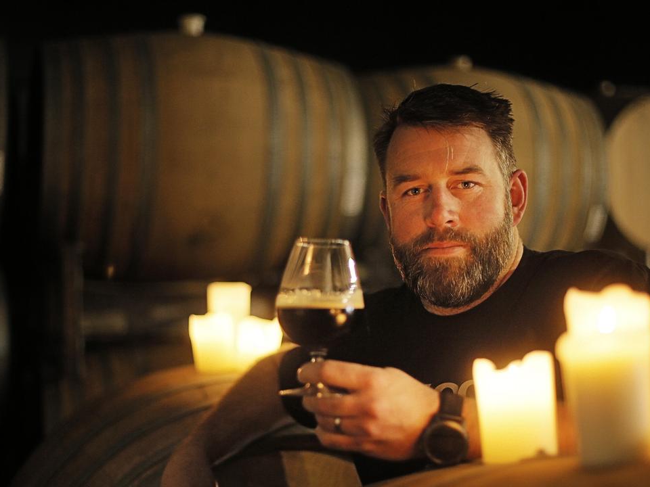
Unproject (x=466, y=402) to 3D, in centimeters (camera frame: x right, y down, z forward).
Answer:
(17, 20, 100)

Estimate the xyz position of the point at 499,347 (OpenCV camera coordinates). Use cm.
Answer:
(28, 16, 128)

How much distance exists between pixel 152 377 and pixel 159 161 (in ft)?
3.87

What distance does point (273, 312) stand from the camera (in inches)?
133

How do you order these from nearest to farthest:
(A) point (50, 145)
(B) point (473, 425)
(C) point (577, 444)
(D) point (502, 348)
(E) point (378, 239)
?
(C) point (577, 444) < (B) point (473, 425) < (D) point (502, 348) < (A) point (50, 145) < (E) point (378, 239)

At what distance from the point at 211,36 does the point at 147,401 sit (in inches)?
73.2

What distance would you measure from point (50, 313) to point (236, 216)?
77 centimetres

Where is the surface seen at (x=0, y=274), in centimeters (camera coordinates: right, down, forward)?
(-122, 12, 313)

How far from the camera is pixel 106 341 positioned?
321cm

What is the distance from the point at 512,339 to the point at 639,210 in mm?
3103

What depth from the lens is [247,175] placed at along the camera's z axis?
3.11m

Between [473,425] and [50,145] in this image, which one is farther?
[50,145]

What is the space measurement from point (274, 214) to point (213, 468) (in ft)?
5.89

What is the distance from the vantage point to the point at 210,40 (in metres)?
3.21

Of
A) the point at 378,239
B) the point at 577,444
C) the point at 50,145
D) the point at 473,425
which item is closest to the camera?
the point at 577,444

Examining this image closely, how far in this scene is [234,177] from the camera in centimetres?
309

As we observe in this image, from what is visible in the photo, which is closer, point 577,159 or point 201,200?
point 201,200

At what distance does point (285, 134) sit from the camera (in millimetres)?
3157

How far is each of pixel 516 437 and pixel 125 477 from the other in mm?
1055

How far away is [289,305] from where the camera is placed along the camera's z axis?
1.19 meters

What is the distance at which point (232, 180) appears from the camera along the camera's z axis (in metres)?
3.09

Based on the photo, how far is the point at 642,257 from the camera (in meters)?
4.07

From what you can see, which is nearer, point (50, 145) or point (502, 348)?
point (502, 348)
